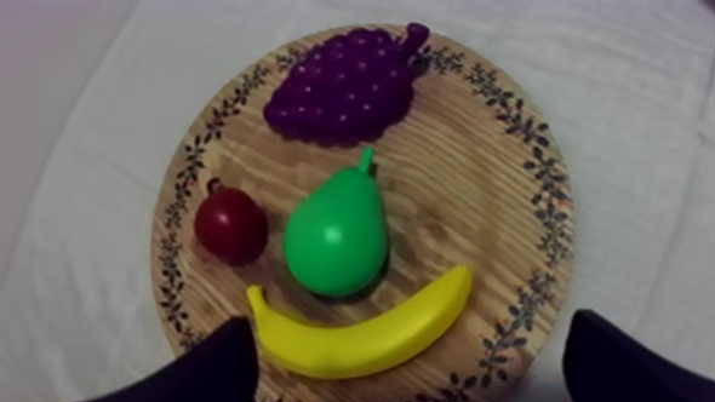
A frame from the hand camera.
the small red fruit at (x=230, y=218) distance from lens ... 30.8 centimeters
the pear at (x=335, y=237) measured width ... 6.3 centimeters
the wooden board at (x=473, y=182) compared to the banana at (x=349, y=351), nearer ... The banana
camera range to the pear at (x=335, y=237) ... 27.3 centimeters
